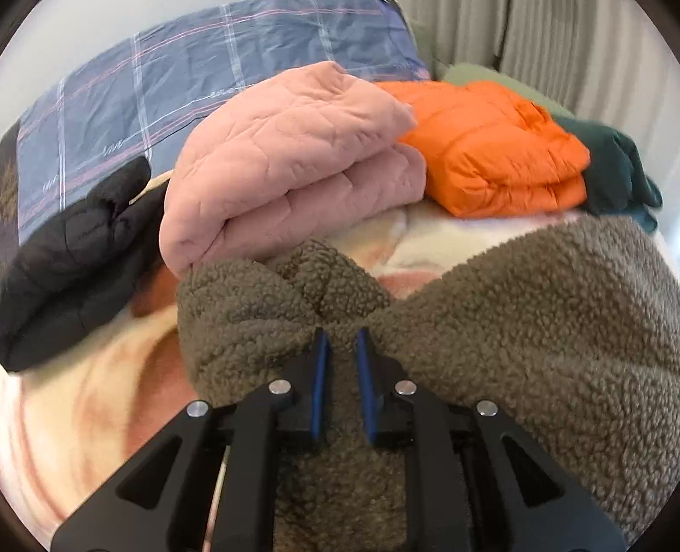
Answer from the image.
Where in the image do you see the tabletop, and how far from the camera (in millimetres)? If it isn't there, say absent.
absent
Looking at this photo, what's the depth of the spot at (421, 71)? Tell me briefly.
Maybe 785 millimetres.
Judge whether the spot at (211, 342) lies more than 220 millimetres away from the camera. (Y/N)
N
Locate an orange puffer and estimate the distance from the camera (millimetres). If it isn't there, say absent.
(489, 146), 193 millimetres
